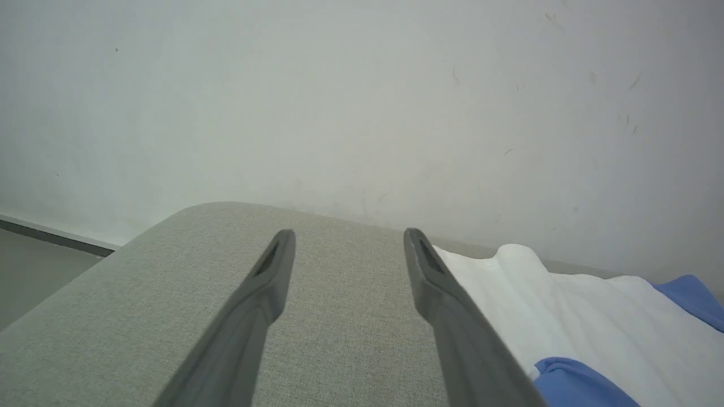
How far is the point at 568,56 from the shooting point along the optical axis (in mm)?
405

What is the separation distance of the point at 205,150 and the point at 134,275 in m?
0.369

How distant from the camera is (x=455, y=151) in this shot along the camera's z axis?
0.499 metres

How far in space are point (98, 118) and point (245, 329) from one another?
0.817 m

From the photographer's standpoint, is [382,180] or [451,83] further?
[382,180]

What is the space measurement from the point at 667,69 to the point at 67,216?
1402 mm

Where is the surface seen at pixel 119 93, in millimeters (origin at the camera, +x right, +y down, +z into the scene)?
(-510, -217, 574)

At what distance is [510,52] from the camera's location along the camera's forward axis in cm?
41.7

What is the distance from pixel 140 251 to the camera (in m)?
0.330

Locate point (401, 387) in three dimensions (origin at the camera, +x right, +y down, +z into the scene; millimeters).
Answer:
(31, 144, 205)

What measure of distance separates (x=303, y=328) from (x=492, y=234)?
17.53 inches

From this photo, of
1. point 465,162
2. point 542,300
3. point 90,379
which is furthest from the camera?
point 465,162

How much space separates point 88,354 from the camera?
0.211 meters

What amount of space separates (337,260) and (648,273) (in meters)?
0.639

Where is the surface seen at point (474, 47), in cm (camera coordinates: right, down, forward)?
(17.5, -22.7, 42.2)

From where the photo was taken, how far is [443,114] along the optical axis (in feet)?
1.558

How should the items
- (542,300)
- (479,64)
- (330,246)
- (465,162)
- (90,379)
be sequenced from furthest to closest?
(465,162), (479,64), (330,246), (542,300), (90,379)

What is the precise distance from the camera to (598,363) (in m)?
0.228

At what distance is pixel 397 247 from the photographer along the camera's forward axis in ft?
1.245

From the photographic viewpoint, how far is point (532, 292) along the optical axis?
0.943ft

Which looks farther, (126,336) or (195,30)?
(195,30)

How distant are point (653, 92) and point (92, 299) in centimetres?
76.8
